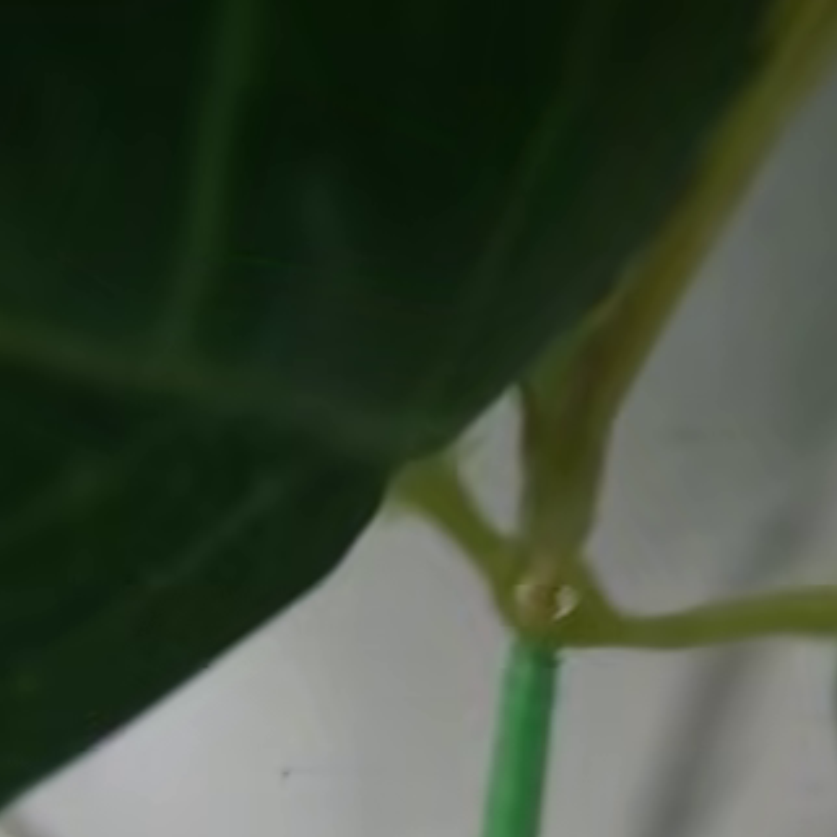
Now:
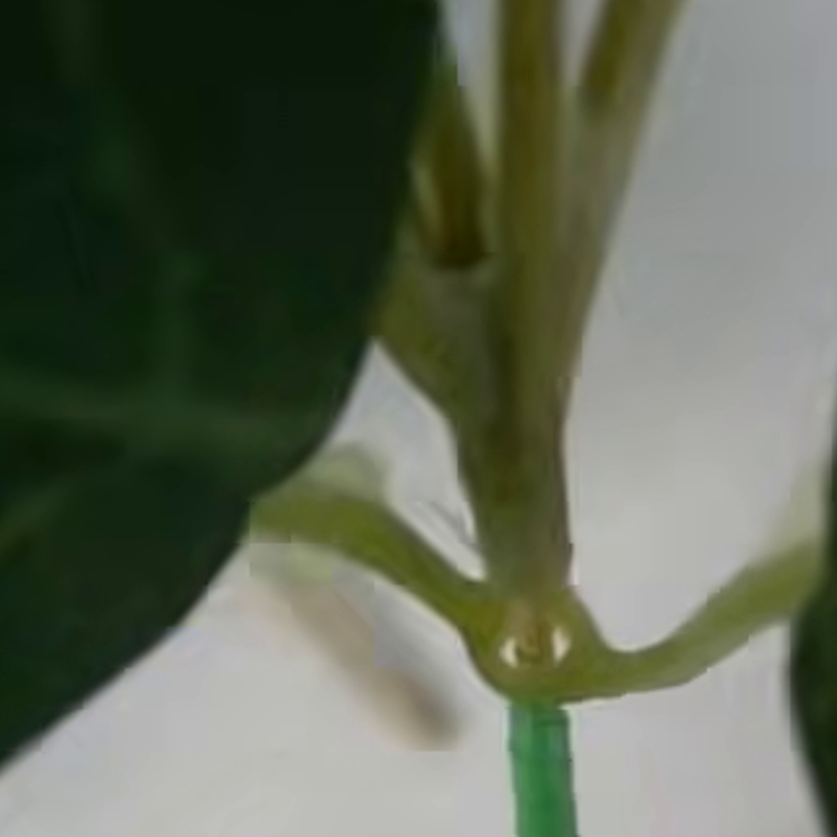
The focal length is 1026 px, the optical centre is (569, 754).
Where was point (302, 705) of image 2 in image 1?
out of view
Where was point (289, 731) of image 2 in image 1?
out of view
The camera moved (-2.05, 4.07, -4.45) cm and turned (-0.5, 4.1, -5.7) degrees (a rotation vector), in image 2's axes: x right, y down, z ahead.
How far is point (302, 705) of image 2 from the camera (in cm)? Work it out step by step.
In image 1: out of view, so can't triangulate
Depth by eye ≈ 15.8 cm
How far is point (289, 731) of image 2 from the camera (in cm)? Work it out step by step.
In image 1: out of view, so can't triangulate
Depth by eye ≈ 16.1 cm
